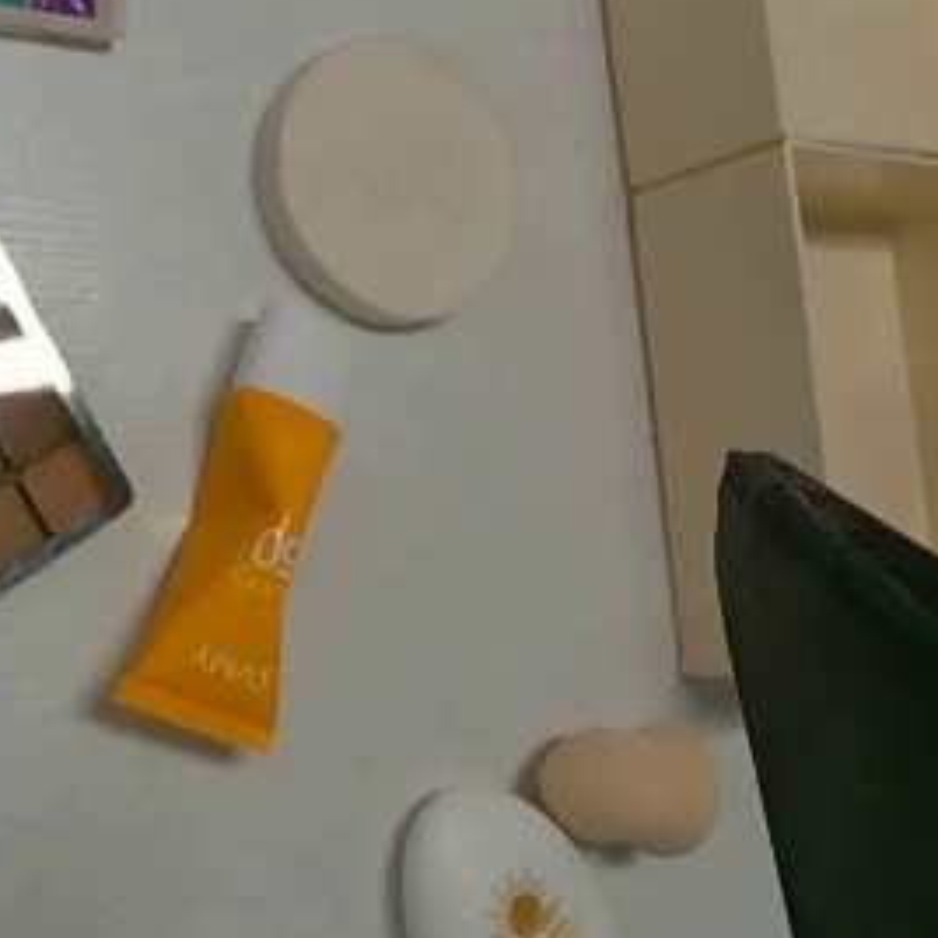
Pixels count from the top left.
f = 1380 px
Q1. Which direction, left or right as seen by the camera, moves the peach sponge horizontally farther from the round cream disc?
[1] right
[2] left
A1. [1] right

Q2. Suppose the picture is shown in a mirror. Does the peach sponge then appear on the left?
[1] no
[2] yes
A2. [2] yes

Q3. If a visual-servo error is the round cream disc's pixel position minus the orange tube's, does the x part of that error point right or left?
[1] left
[2] right
A3. [2] right

Q4. Which side, left or right, should the arm veer to avoid clipping the orange tube?
[1] right
[2] left
A4. [1] right

